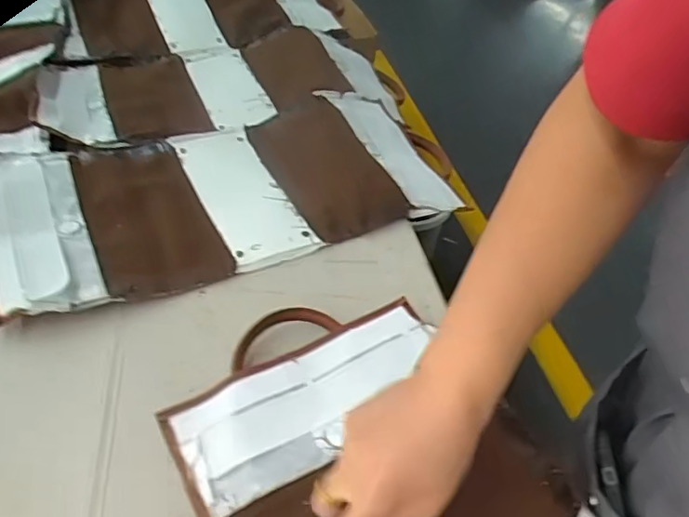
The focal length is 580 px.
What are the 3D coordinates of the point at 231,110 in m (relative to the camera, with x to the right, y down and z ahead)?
(-0.153, -0.202, 0.793)

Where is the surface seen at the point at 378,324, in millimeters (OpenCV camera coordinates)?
(30, 57, 508)

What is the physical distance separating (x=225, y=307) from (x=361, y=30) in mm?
1347

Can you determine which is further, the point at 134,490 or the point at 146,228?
the point at 146,228

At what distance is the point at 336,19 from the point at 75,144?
1.990 feet

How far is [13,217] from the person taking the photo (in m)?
0.576

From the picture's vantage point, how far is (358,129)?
0.748 metres

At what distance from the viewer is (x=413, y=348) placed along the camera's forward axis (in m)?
0.493

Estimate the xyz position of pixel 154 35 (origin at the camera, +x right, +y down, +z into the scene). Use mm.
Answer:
(-315, -370, 969)

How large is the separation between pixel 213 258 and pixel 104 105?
337 mm

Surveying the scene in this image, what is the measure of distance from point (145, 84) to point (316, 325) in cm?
49.9

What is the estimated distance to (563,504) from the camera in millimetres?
411

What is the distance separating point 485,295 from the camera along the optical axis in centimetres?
34.6

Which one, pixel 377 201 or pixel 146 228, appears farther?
pixel 377 201

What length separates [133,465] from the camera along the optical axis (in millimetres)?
420

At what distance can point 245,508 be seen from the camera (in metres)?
0.390

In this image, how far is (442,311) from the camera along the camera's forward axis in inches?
21.73

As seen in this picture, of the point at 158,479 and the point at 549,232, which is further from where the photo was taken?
the point at 158,479

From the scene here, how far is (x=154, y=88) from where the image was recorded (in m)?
0.814

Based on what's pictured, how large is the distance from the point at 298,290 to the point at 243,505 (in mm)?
210

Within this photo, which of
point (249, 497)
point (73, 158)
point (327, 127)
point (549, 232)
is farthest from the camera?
point (327, 127)

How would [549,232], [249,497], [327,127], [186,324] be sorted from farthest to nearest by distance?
1. [327,127]
2. [186,324]
3. [249,497]
4. [549,232]

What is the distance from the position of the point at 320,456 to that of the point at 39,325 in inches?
10.33
